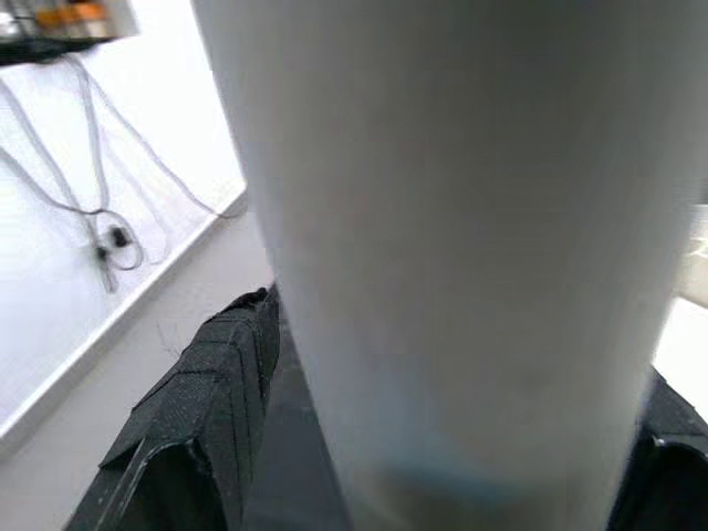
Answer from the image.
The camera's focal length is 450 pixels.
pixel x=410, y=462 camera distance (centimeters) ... 6
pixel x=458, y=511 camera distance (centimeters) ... 6
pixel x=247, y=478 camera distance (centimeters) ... 7
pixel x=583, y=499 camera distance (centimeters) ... 6
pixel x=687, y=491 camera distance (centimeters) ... 6
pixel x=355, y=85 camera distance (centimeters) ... 5
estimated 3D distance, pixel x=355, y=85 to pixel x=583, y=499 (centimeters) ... 6
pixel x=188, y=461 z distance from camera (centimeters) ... 6
